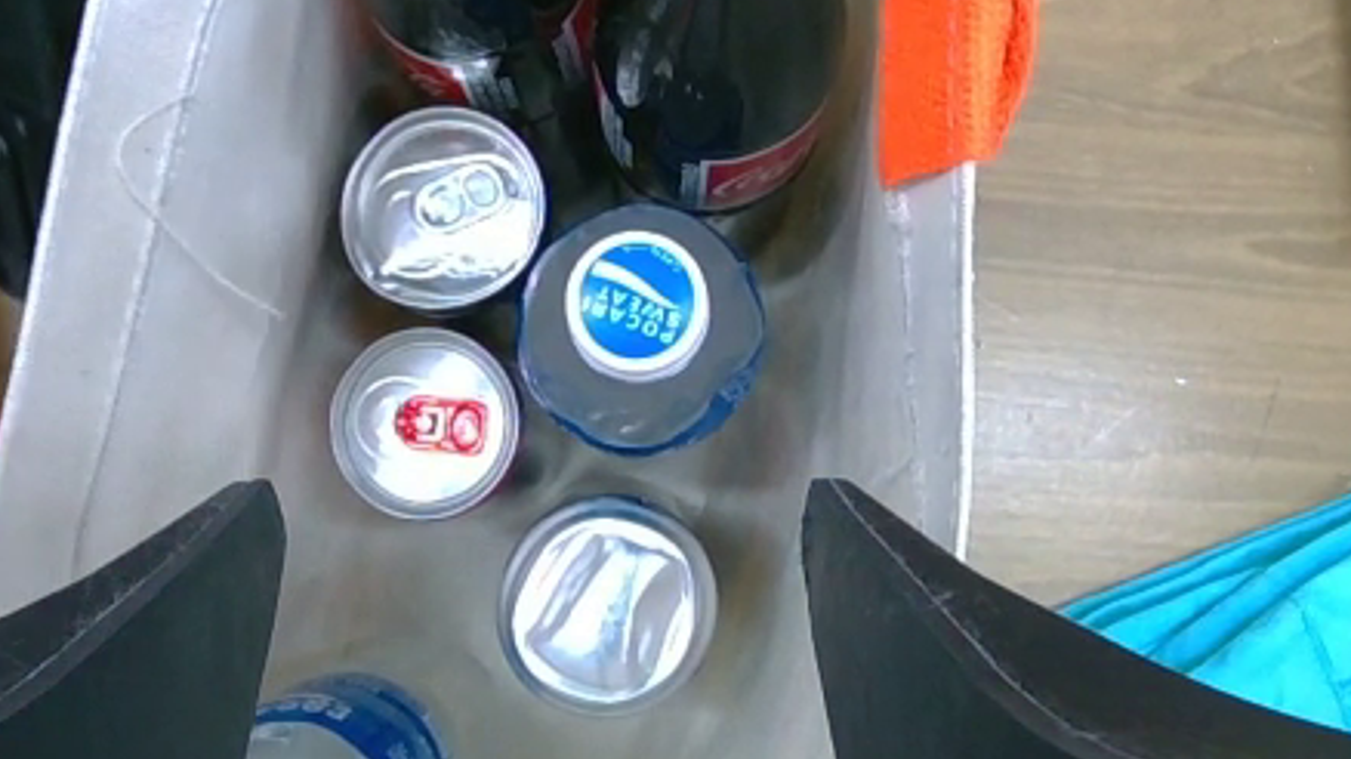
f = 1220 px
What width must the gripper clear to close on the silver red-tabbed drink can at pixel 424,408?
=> The silver red-tabbed drink can at pixel 424,408: about 51 millimeters.
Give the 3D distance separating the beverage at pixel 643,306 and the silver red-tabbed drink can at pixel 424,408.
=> Approximately 97 millimeters.
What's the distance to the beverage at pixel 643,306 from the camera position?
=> Somewhere near 252 millimeters.
